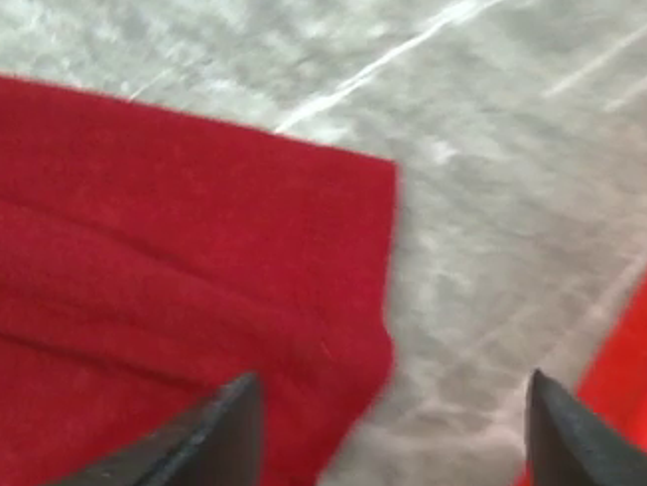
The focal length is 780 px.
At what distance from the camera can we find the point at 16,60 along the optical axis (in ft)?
0.771

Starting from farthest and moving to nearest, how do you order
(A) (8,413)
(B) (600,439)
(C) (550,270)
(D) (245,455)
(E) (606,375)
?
(C) (550,270) → (E) (606,375) → (A) (8,413) → (D) (245,455) → (B) (600,439)

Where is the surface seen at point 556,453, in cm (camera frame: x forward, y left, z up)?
(11.0, -3.4, -3.1)

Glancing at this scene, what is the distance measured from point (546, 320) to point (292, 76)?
0.384 ft

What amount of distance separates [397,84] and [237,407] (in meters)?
0.159

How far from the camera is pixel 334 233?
0.231m

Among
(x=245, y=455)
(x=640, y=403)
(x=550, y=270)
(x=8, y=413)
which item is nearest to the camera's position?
(x=245, y=455)

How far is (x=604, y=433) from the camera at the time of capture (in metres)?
0.106

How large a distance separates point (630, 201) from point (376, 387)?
0.459 feet

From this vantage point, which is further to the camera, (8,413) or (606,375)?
(606,375)

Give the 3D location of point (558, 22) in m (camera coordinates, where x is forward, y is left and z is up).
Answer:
(0.282, -0.086, 0.080)

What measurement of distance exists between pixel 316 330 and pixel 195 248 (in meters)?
0.047

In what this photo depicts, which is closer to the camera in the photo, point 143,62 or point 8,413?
point 8,413

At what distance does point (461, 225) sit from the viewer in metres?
0.260

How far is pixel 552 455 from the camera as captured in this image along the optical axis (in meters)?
0.114

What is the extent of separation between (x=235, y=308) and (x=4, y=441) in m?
0.075

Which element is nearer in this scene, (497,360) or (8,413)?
(8,413)

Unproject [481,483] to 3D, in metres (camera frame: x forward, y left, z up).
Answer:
(0.247, -0.051, -0.079)

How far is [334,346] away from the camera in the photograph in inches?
7.63

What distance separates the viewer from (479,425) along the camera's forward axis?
250mm

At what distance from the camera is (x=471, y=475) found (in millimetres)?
247

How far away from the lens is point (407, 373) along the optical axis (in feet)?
0.811

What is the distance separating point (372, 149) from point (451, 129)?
0.030 meters
